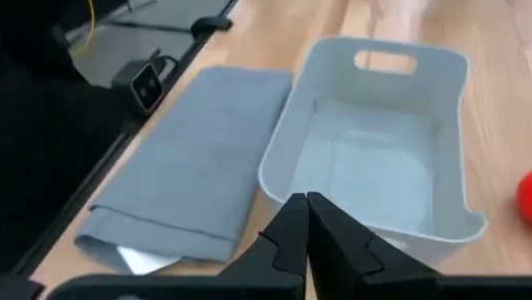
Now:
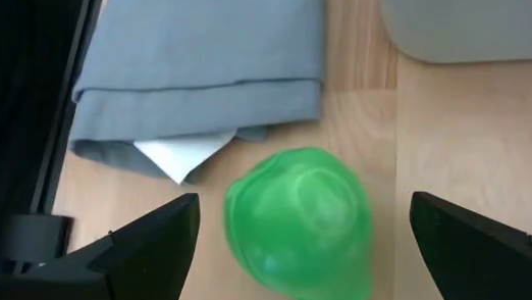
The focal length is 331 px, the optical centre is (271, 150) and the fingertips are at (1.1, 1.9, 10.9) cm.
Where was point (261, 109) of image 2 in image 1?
[199, 249]
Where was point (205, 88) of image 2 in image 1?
[175, 228]
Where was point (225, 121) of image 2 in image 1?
[177, 250]
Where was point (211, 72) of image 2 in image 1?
[180, 220]
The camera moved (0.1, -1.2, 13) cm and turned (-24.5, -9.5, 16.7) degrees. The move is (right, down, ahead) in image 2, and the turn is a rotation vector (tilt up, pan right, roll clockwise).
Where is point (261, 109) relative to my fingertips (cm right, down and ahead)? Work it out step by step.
Same point in image 1: (199, 249)
Lens distortion: small
Corrected for the turn = (199, 249) rotated by (24.5, 9.5, -16.7) degrees = (266, 113)
Parallax in x = 266 - 261 = 5 px, too small to triangulate
Depth by eye ≈ 14.6 cm
Right of the camera = (x - centre x) × depth / focal length = (261 - 271) × 14.6 / 331 = -0.4 cm
Down from the camera = (y - centre y) × depth / focal length = (109 - 150) × 14.6 / 331 = -1.8 cm
From the fingertips = (right, down, depth) - fingertips = (-0.4, -1.8, 14.6) - (1.1, 1.9, 10.9) = (-1.5, -3.7, 3.7) cm
If I closed now, would that point be between the fingertips? no
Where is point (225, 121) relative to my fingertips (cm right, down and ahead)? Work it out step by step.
Same point in image 1: (177, 250)
Lens distortion: small
Corrected for the turn = (177, 250) rotated by (24.5, 9.5, -16.7) degrees = (247, 120)
Parallax in x = 247 - 225 = 22 px
Pixels from centre = 247 - 271 = -24 px
Depth = (focal length × move right - pixels from centre × move ahead) / parallax = (331 × 0.1 - (-24) × 13) / 22 = (33.1 - (-312)) / 22 = 345.1 / 22 = 15.7 cm
Right of the camera = (x - centre x) × depth / focal length = (225 - 271) × 15.7 / 331 = -2.2 cm
Down from the camera = (y - centre y) × depth / focal length = (121 - 150) × 15.7 / 331 = -1.4 cm
From the fingertips = (right, down, depth) - fingertips = (-2.2, -1.4, 15.7) - (1.1, 1.9, 10.9) = (-3.3, -3.3, 4.8) cm
If I closed now, would that point be between the fingertips? no
